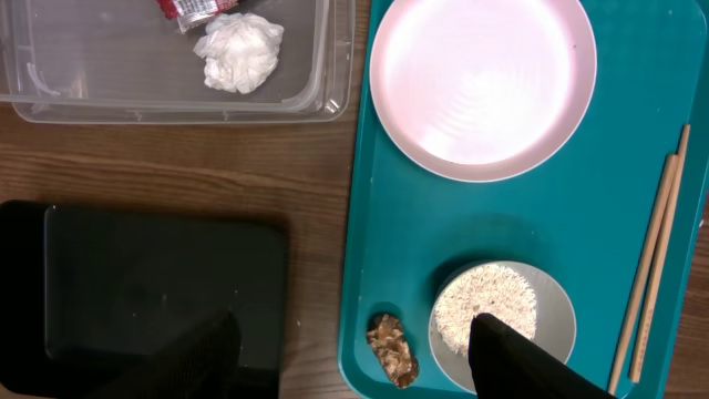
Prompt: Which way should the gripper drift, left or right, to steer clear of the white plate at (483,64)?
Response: Left.

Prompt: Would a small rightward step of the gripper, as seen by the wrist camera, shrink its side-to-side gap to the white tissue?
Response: No.

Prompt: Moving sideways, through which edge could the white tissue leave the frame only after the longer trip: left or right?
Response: Right.

